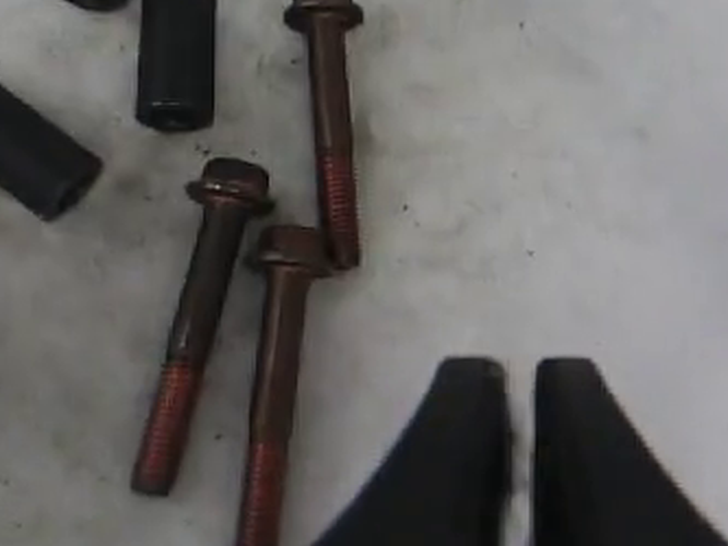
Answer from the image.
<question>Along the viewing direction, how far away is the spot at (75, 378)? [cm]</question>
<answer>about 25.0 cm</answer>
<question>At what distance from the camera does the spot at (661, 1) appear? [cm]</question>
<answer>about 30.3 cm</answer>
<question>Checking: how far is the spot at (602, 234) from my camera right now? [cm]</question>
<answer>about 28.0 cm</answer>
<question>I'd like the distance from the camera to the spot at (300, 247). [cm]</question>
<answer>about 25.0 cm</answer>
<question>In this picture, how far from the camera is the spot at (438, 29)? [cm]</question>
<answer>about 28.8 cm</answer>
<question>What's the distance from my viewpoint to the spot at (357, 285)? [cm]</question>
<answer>about 26.5 cm</answer>
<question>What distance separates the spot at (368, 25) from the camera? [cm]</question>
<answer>about 28.5 cm</answer>
